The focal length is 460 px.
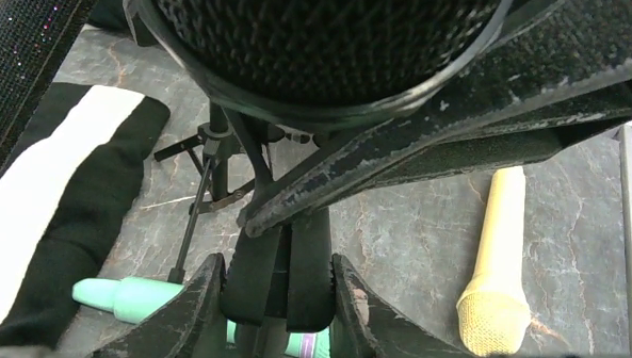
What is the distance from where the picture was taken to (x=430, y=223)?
43.9 cm

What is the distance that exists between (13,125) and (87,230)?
0.114m

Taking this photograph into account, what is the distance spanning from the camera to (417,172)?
106 millimetres

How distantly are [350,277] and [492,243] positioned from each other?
0.997 feet

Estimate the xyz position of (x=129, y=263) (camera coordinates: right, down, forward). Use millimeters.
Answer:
(-149, 68, 356)

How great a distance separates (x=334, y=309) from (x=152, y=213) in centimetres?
31.7

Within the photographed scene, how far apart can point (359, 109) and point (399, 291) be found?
32.3 cm

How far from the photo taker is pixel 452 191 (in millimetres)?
479

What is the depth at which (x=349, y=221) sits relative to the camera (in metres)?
0.426

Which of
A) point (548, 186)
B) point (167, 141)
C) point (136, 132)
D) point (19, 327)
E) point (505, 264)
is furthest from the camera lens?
point (548, 186)

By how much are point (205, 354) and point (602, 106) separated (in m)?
0.088

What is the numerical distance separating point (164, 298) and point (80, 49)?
1.425 ft

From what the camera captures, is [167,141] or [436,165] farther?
[167,141]

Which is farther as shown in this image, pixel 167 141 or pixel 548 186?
pixel 548 186

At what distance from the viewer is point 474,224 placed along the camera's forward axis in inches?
17.60

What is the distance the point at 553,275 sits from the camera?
41.3 centimetres

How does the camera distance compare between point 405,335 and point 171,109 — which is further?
point 171,109

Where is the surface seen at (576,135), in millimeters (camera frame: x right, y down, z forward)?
(59, -10, 110)

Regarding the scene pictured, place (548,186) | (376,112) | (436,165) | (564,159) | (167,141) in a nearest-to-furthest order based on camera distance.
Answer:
(376,112), (436,165), (167,141), (548,186), (564,159)

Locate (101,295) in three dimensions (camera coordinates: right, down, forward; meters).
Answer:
(-0.149, 0.081, 0.307)

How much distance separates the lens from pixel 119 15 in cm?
58.7

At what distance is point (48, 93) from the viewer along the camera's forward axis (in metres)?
0.470

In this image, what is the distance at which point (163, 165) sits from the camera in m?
0.447
